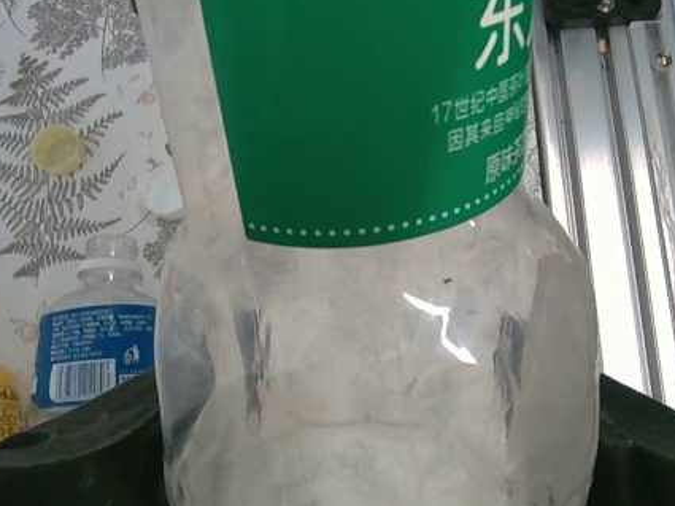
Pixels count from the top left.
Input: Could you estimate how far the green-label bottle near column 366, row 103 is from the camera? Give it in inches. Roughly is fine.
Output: Maybe 2 inches.
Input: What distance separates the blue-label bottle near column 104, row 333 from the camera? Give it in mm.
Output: The depth is 301 millimetres.
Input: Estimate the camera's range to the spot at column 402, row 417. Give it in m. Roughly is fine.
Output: About 0.07 metres.
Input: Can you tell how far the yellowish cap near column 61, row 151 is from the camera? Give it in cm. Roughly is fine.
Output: It's roughly 40 centimetres from the lens.
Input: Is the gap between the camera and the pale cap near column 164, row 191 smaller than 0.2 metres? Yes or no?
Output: no
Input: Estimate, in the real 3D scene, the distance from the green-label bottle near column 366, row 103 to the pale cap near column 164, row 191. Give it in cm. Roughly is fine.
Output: Looks like 35 centimetres.
